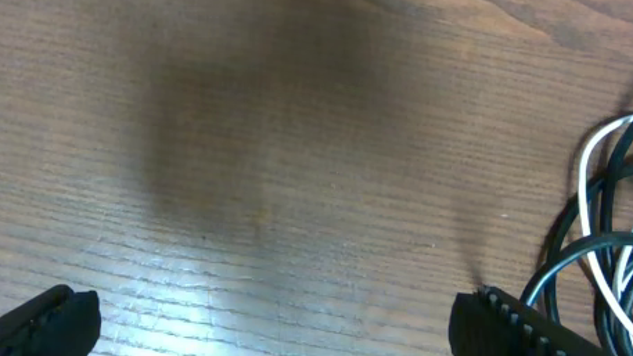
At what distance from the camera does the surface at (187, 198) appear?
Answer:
18.8 centimeters
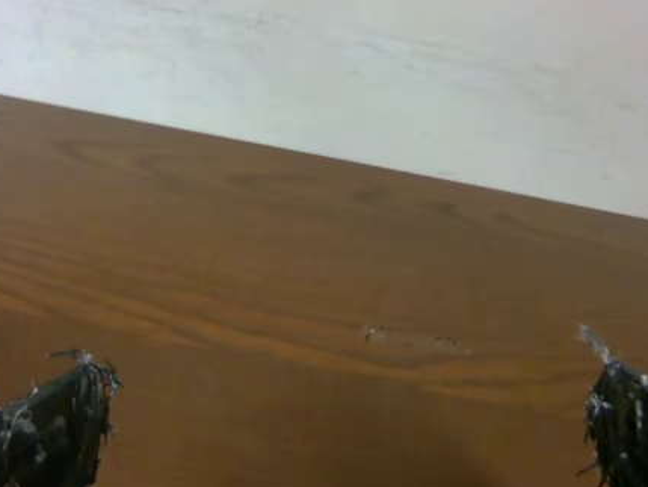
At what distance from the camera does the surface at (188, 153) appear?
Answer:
56.5 centimeters
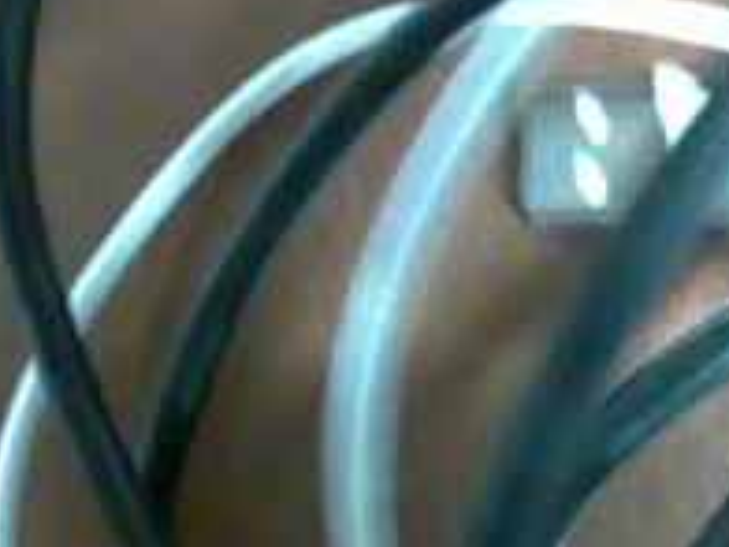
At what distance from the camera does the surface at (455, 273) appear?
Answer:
11.7 centimeters
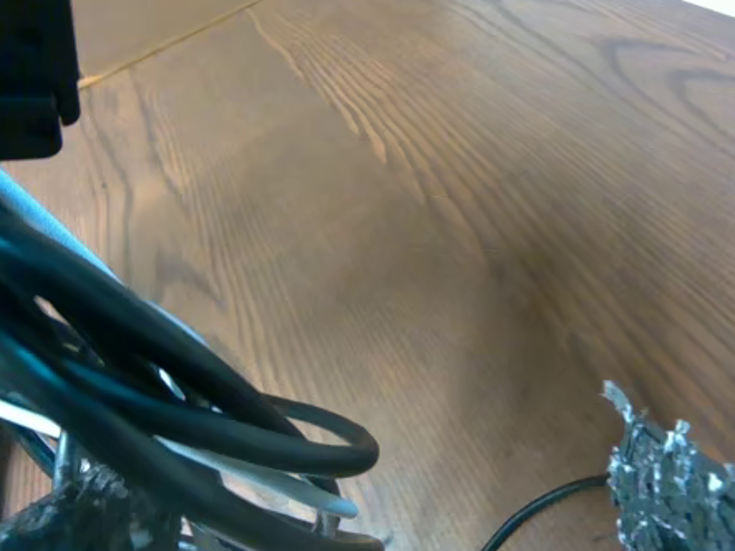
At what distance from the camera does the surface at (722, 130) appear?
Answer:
40.1 centimeters
